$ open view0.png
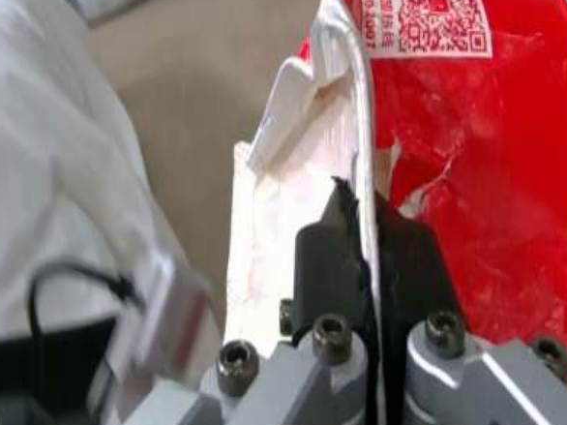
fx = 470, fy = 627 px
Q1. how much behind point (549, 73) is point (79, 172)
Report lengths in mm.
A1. 367 mm

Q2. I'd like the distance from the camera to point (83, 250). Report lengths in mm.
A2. 507 mm

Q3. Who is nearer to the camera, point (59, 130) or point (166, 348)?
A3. point (166, 348)

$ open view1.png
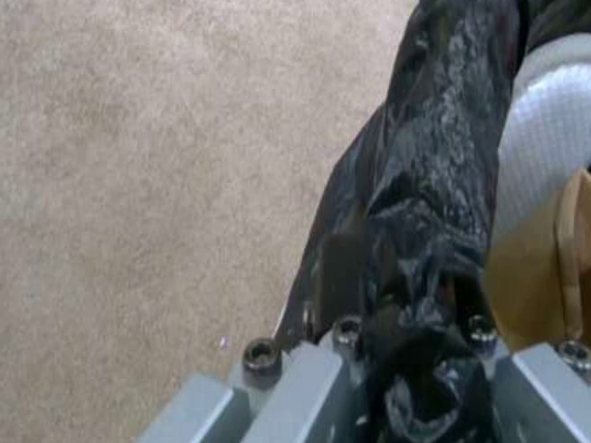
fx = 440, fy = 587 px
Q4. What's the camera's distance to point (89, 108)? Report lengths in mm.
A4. 545 mm

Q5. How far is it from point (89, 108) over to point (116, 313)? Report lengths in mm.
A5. 201 mm

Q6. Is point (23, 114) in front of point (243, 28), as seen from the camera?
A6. yes

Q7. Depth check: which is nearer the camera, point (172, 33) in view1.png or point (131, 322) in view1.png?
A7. point (131, 322) in view1.png

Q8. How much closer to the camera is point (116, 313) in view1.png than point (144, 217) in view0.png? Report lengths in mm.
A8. 127 mm

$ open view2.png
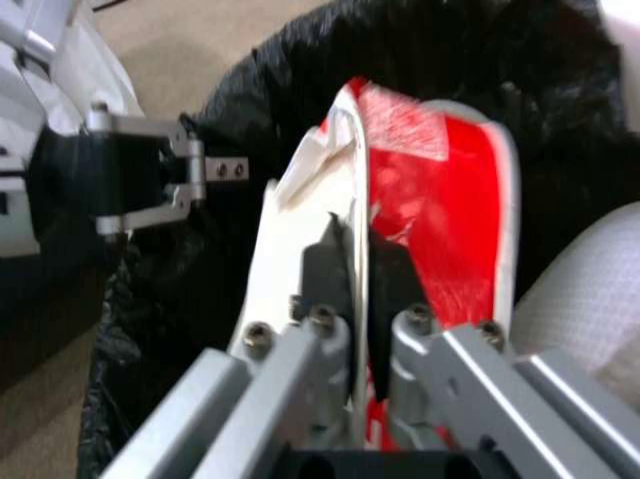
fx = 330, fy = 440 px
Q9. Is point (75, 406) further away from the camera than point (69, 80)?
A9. yes

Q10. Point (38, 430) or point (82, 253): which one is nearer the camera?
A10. point (82, 253)

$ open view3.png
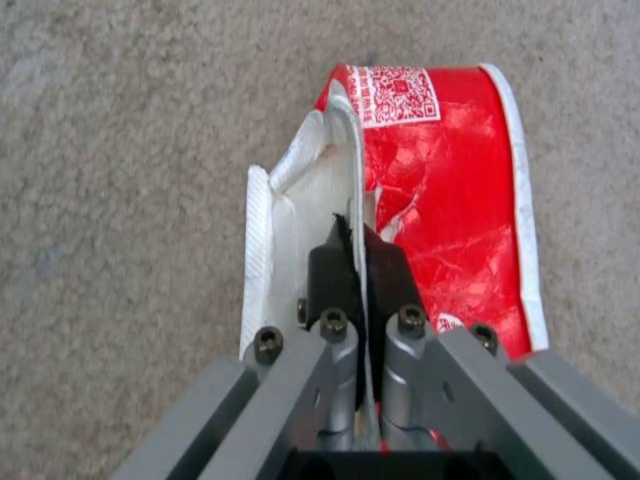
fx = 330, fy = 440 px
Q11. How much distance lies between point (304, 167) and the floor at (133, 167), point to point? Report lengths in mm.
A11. 62 mm

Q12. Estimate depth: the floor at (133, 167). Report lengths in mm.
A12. 113 mm

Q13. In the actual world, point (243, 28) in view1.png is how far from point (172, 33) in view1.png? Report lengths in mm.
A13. 102 mm

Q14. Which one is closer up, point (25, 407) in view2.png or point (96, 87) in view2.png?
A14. point (96, 87) in view2.png

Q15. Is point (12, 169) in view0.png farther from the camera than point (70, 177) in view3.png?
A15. yes

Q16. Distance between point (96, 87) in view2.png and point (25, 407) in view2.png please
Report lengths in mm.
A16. 484 mm

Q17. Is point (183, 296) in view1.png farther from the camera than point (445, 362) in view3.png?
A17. yes

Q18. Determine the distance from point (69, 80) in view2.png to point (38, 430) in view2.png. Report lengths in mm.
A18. 468 mm

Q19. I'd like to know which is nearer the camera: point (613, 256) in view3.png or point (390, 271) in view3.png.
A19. point (390, 271) in view3.png

